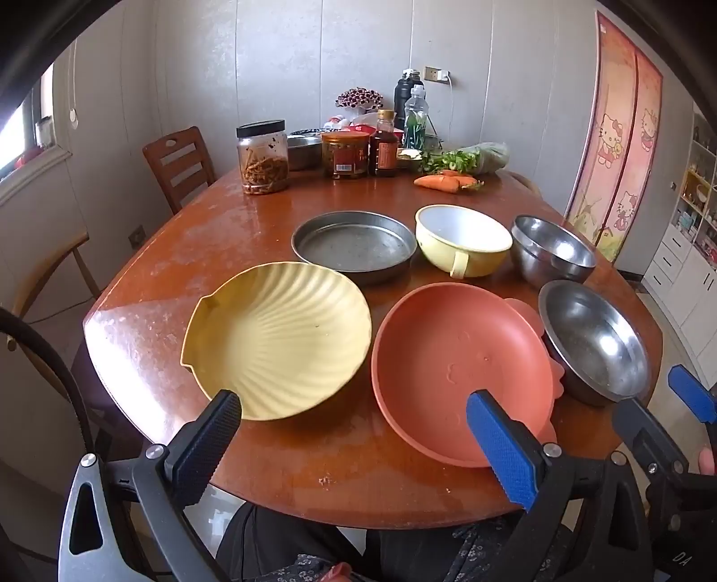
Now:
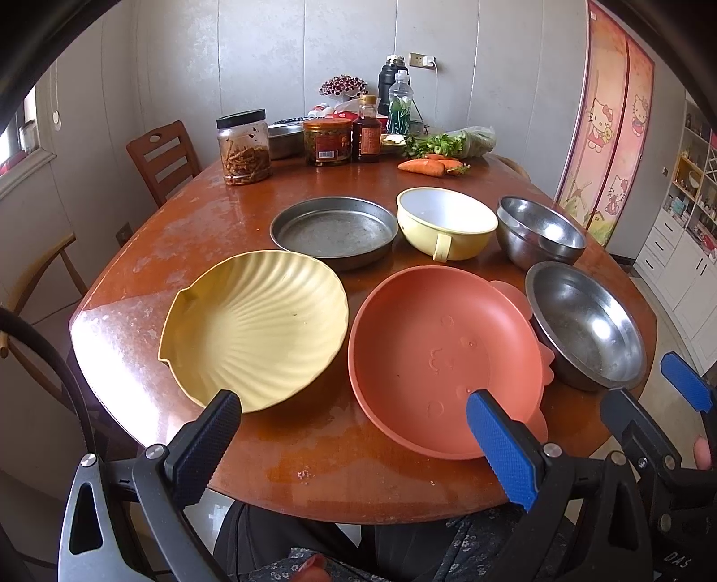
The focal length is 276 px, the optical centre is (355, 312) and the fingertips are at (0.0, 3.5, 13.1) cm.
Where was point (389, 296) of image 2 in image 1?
[409, 311]
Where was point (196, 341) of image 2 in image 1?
[219, 348]
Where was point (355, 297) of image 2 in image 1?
[377, 311]
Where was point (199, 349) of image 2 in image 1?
[222, 356]
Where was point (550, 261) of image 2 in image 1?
[562, 280]
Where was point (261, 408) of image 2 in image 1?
[284, 416]
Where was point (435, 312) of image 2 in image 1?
[453, 327]
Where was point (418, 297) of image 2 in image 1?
[437, 313]
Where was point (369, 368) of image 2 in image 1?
[391, 380]
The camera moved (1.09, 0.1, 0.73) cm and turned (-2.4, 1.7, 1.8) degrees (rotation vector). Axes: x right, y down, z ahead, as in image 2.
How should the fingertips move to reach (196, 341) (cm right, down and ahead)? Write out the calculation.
In image 1: (219, 348)
Lens distortion: too large to triangulate
Depth ≈ 18.9 cm
Right of the camera ≈ -12.4 cm
Down from the camera ≈ 2.3 cm
Offset = (right, down, depth) − fingertips = (-12.4, 2.3, 18.9) − (0.0, 3.5, 13.1) = (-12.4, -1.2, 5.8) cm
Between the fingers? no
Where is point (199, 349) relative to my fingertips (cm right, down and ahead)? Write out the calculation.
In image 1: (222, 356)
Lens distortion: too large to triangulate
Depth ≈ 18.5 cm
Right of the camera ≈ -11.9 cm
Down from the camera ≈ 2.8 cm
Offset = (right, down, depth) − fingertips = (-11.9, 2.8, 18.5) − (0.0, 3.5, 13.1) = (-11.9, -0.7, 5.4) cm
Between the fingers? no
